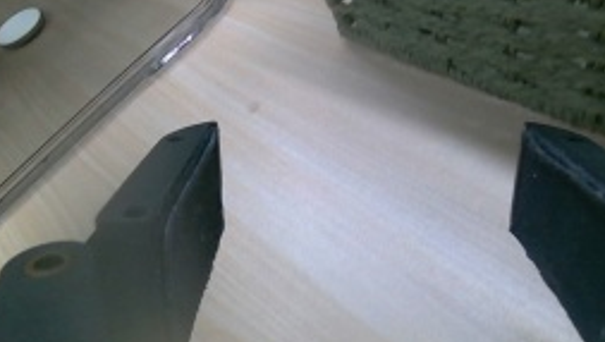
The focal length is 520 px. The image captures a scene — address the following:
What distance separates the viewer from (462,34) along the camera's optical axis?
0.174 m

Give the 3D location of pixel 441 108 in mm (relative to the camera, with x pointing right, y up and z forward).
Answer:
(53, 24, 195)

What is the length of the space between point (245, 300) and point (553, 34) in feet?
0.430

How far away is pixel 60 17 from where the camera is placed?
35.6 centimetres

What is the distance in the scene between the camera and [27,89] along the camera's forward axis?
31.8cm

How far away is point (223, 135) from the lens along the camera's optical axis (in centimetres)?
23.3

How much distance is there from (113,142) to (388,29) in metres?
0.147

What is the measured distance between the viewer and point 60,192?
0.255m

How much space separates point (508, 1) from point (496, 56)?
0.025 meters

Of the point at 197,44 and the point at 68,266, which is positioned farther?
the point at 197,44

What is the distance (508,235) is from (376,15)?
0.321 feet

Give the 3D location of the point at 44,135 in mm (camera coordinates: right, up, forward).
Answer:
(-139, 20, 284)

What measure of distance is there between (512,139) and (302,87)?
9.5 cm

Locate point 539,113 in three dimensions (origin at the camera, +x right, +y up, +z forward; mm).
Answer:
(83, 20, 177)

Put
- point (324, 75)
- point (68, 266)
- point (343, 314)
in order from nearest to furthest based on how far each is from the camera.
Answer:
point (68, 266) → point (343, 314) → point (324, 75)

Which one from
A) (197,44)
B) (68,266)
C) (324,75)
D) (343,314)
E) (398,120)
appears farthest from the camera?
(197,44)

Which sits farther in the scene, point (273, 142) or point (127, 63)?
point (127, 63)

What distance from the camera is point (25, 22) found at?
1.185 feet

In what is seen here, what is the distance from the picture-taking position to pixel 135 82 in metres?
0.277

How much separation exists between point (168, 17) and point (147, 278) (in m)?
0.259

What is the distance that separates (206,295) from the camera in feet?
0.629

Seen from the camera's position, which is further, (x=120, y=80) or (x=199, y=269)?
(x=120, y=80)

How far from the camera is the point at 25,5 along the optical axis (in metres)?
0.390
